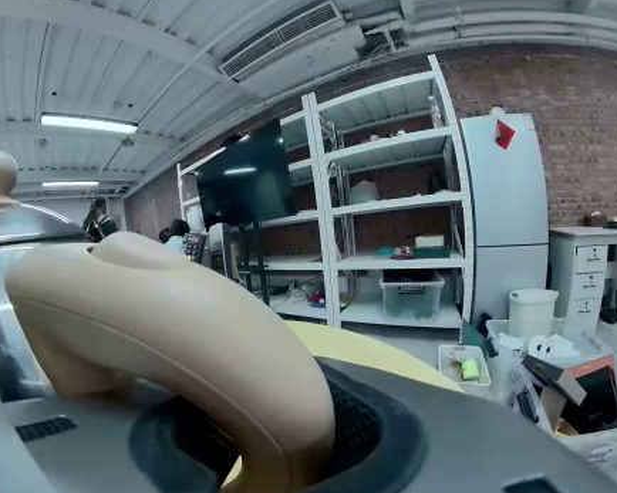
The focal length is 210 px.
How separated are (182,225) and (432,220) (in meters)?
2.483

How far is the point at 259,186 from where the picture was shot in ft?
5.244

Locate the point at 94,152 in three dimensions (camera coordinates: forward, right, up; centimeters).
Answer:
(277.0, -401.5, 186.5)

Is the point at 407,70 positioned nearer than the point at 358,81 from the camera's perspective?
Yes

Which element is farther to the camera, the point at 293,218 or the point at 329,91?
the point at 329,91

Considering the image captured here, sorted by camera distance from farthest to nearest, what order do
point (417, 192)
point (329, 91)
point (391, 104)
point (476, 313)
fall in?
point (329, 91) → point (417, 192) → point (391, 104) → point (476, 313)

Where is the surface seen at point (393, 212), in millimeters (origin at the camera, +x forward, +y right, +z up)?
(2011, 809, 325)

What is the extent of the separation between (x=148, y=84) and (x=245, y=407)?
322.9cm

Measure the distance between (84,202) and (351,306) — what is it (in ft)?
23.108

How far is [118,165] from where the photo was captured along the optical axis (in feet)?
12.010

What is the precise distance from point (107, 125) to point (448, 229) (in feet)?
12.701

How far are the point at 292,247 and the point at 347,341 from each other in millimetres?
2261

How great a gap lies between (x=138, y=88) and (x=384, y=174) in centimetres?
301.3

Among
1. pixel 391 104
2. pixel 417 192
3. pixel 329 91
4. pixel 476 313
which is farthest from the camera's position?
pixel 329 91

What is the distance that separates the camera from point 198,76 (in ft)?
6.502

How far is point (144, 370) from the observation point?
5.4 cm

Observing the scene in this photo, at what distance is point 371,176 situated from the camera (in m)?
2.066

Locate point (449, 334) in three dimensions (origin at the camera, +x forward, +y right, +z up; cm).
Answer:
(145.9, 109.8, -66.0)

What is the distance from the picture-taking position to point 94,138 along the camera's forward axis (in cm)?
235.5

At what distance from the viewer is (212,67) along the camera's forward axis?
5.794 ft

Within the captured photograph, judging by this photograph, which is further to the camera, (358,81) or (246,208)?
(358,81)

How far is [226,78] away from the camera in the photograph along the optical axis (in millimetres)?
1947

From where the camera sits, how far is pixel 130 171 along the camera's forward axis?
4164 millimetres
